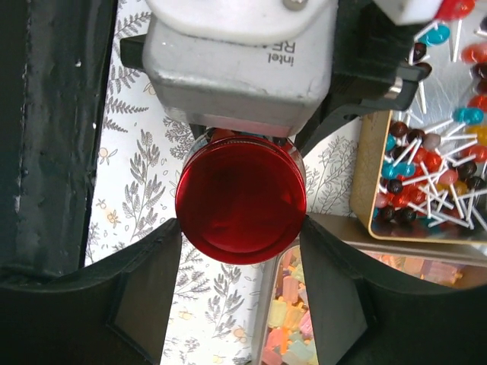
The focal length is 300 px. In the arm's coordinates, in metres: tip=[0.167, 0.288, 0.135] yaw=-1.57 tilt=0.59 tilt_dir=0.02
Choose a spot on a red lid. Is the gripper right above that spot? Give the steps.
Red lid: at (240, 193)
Spot straight below the gripper: (241, 224)
Gap right in the picture ~ 0.000 m
Gap up in the picture ~ 0.018 m
Picture right, in the arm's axes = (cos(yaw), sin(yaw)) = (cos(-1.57), sin(-1.57)) = (0.001, -1.000)
Picture up, in the arm's axes = (-sin(yaw), cos(yaw)) = (1.000, 0.001)
Move = gap right * picture right + gap up * picture up = 0.000 * (0.001, -1.000) + 0.018 * (1.000, 0.001) = (0.018, 0.000) m
Target = tip + move = (0.167, 0.288) + (0.018, 0.000) = (0.185, 0.288) m
Distance to move = sqrt(0.018**2 + 0.000**2) = 0.018 m
Lined up (within 0.02 m)? 0.018 < 0.02, so yes
